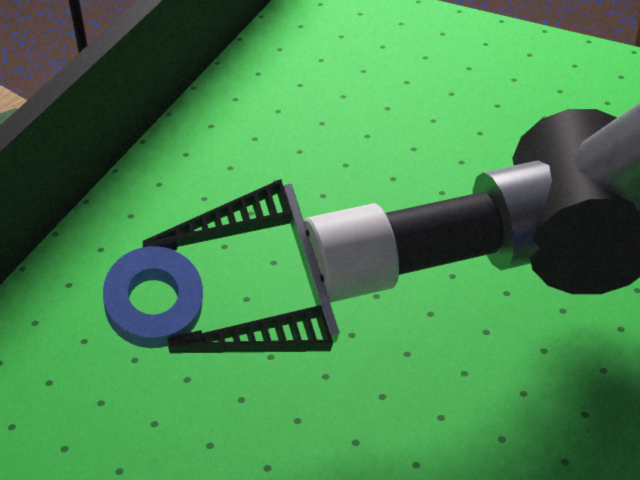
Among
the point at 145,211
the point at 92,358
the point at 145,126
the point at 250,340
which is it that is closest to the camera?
the point at 250,340

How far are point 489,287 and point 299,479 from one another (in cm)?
23.1

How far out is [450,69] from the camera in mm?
1170

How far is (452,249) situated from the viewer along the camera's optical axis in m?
0.82

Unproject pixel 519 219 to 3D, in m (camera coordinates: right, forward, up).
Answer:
(0.132, 0.810, 0.014)

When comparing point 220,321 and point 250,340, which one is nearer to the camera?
point 250,340

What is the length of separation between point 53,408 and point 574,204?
391mm

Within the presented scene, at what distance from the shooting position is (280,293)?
0.95m

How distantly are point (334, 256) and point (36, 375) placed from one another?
0.853 ft

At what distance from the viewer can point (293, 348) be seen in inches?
30.90

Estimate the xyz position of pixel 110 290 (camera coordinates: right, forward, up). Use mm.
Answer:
(-133, 777, -32)

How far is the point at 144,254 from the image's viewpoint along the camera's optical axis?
790mm

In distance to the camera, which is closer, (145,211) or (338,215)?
(338,215)

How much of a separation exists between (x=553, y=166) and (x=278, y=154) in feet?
1.05

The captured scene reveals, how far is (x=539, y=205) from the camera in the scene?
813 mm

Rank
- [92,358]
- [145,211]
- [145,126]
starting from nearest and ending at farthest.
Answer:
[92,358] → [145,211] → [145,126]

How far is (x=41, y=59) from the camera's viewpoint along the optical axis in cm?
264.4

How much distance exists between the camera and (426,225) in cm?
81.0

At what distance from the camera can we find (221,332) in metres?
0.78

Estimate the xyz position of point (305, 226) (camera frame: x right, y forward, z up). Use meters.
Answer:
(-0.010, 0.815, 0.009)

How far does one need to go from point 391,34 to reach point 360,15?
4.7 centimetres

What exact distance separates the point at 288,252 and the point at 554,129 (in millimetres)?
247

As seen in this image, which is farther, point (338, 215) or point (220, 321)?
point (220, 321)
